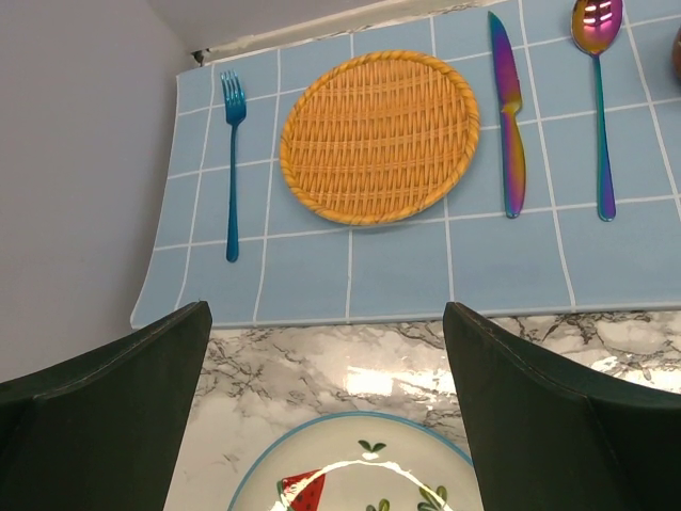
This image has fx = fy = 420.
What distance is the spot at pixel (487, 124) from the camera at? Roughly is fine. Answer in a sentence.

The distance from the camera to the spot at pixel (487, 124) is 36 centimetres.

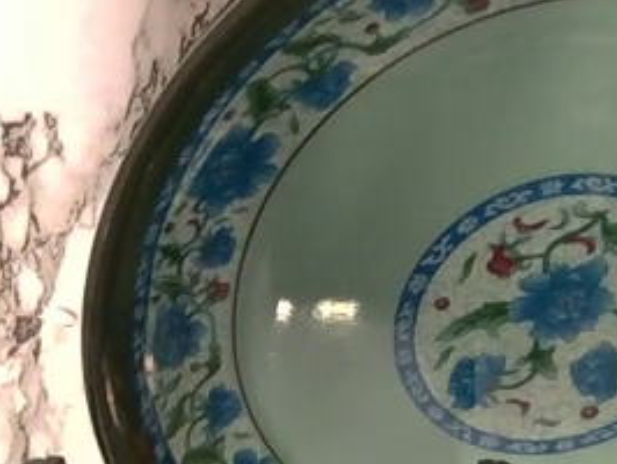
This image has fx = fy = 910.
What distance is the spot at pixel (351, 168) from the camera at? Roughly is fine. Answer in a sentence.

The distance from the camera to the spot at pixel (351, 168) is 13 centimetres.

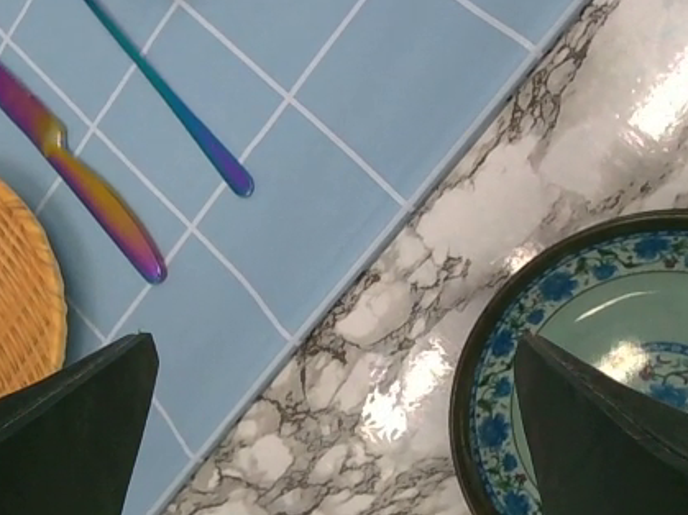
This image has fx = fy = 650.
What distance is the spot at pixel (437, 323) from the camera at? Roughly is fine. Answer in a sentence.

The distance from the camera to the spot at pixel (437, 323) is 29 centimetres.

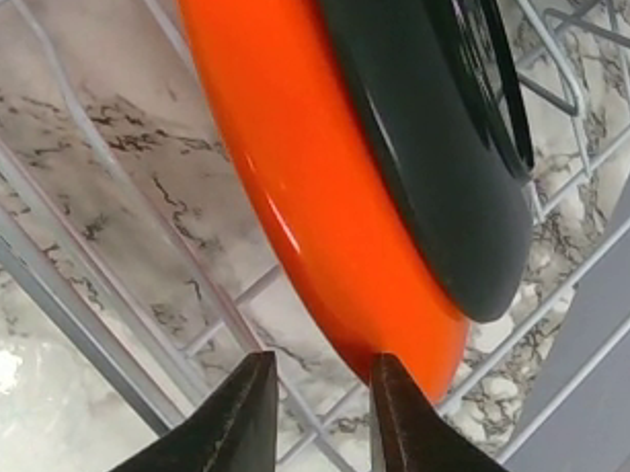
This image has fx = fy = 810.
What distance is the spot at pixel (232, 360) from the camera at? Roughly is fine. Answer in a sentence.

The distance from the camera to the spot at pixel (232, 360) is 28 centimetres.

